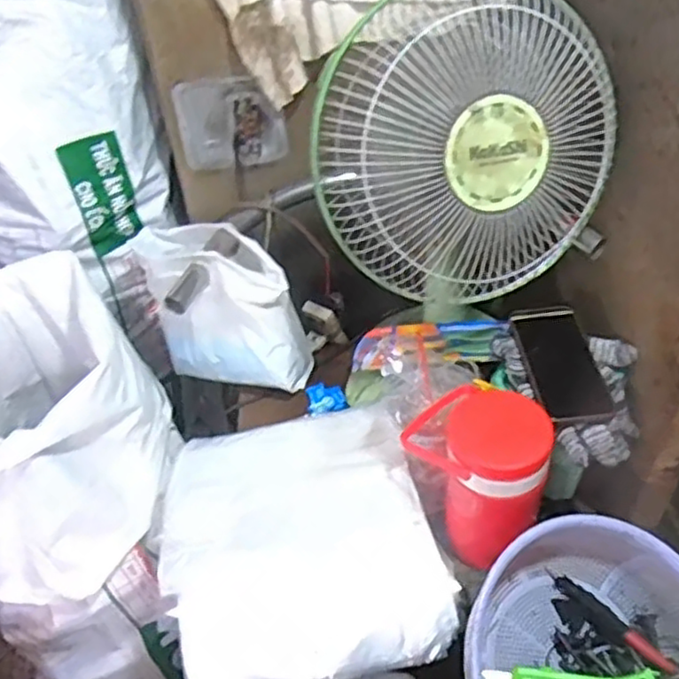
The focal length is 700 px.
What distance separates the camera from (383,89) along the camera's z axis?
2.184 ft

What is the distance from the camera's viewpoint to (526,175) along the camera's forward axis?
0.722m

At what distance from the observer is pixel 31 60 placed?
886mm

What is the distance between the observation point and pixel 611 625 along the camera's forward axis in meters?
0.715

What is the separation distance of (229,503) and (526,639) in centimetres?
35.5

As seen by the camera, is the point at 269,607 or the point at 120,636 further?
the point at 120,636

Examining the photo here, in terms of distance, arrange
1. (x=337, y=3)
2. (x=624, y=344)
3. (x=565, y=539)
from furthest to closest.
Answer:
(x=337, y=3) → (x=624, y=344) → (x=565, y=539)

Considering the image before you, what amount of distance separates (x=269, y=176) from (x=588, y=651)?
30.64 inches

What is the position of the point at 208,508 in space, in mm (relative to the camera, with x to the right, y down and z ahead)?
(-153, 198, 821)

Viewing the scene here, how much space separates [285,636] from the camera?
2.459 feet

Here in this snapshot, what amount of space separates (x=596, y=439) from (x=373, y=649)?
0.325 metres

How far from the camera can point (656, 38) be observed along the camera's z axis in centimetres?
68.2

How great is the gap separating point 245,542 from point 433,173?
45.0 cm

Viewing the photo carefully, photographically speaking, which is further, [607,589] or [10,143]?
[10,143]

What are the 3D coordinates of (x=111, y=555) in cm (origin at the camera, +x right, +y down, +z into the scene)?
(-29.1, 27.5, 89.3)

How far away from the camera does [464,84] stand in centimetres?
79.6

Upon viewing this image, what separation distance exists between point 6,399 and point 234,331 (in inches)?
15.79

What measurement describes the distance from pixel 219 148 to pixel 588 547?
74.6cm

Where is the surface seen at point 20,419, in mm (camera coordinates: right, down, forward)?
(-503, 127, 1105)

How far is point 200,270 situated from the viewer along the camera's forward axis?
0.888 meters

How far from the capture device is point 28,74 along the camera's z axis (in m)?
0.892

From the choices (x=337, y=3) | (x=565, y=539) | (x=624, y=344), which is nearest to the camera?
(x=565, y=539)
